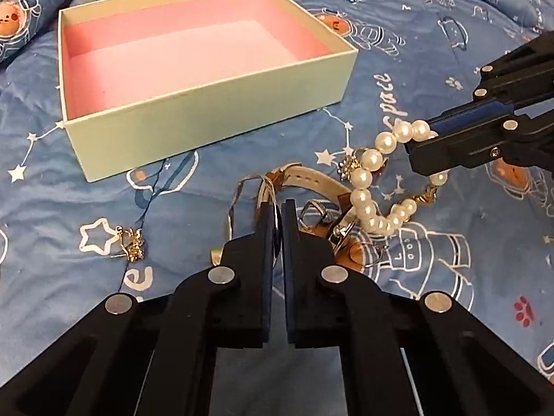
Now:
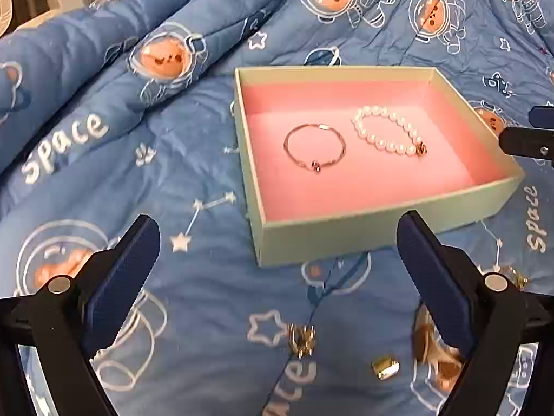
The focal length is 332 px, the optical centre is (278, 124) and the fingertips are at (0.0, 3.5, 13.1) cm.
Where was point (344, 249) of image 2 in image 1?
[169, 150]
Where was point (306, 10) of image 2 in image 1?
out of view
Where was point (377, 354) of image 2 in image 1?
[216, 249]
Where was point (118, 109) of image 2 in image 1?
out of view
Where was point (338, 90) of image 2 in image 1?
[160, 13]
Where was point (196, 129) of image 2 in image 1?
[33, 75]
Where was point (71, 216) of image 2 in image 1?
out of view
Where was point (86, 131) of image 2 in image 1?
out of view
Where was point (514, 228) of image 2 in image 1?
[365, 112]
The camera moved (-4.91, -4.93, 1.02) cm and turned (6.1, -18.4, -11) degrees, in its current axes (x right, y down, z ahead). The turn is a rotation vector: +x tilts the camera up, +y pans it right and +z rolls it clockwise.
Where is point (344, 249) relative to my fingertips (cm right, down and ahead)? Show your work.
Match in image 1: (169, 150)
Lens distortion: too large to triangulate
Depth ≈ 19.1 cm
Right of the camera ≈ 4.0 cm
Down from the camera ≈ 7.7 cm
From the fingertips = (right, down, depth) - fingertips = (4.0, 7.7, 19.1) - (0.0, 3.5, 13.1) = (4.0, 4.2, 6.0) cm
Between the fingers? no
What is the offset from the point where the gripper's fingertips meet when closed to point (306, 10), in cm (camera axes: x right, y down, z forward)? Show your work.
Match in image 1: out of view, so can't triangulate
Depth ≈ 34.5 cm
Right of the camera ≈ 3.0 cm
Down from the camera ≈ -12.4 cm
From the fingertips = (right, down, depth) - fingertips = (3.0, -12.4, 34.5) - (0.0, 3.5, 13.1) = (3.0, -15.9, 21.4) cm
Between the fingers? no
